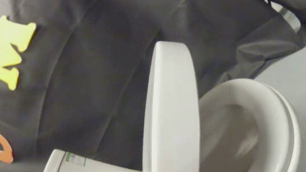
**Question:** Can you tell how far the spot at (98, 55) is from the camera?
**Answer:** Estimated at 35.4 in.

**Question:** What's the depth of the spot at (102, 106) in this frame?
**Answer:** Maybe 38.7 in.

**Question:** How far off is the spot at (260, 76) from whoever took this picture?
**Answer:** About 35.3 in from the camera.

**Question:** hey which is further back, the spot at (297, 147) or the spot at (90, 154)
**Answer:** Probably the spot at (90, 154).

**Question:** What's the range from the camera to the spot at (69, 138)?
**Answer:** Close to 38.4 in.

**Question:** How far away from the viewer does the spot at (259, 60) sit?
**Answer:** Close to 33.3 in.

